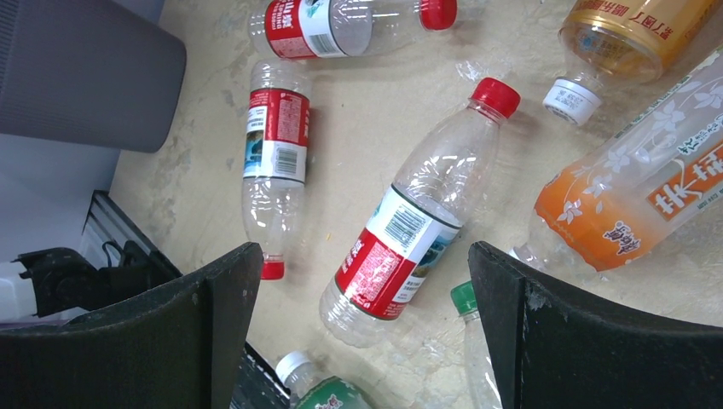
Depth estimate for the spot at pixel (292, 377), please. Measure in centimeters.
The camera is 33.1 centimeters from the spot at pixel (292, 377).
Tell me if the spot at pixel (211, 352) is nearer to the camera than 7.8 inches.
yes
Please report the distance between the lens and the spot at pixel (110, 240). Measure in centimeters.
About 66.2 centimeters from the camera.
